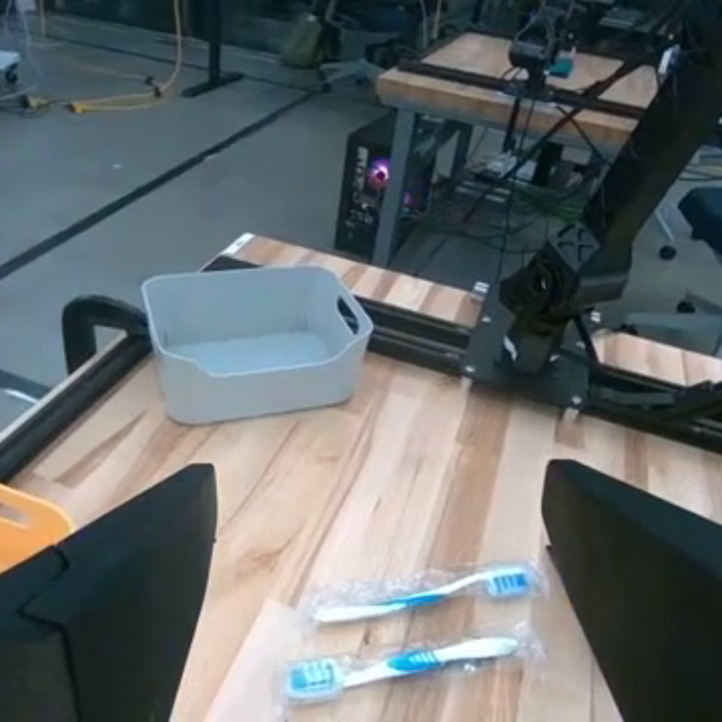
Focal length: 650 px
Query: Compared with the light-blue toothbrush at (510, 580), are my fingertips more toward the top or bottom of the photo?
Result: The fingertips are closer to the top edge than the light-blue toothbrush at (510, 580).
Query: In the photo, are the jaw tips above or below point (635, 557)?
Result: In the photo, the jaw tips are above point (635, 557).
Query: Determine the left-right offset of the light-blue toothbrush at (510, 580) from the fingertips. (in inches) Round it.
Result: Best guess: 5 in right.
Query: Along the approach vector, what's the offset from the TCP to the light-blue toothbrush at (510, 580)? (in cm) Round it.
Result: That'd be 29 cm.
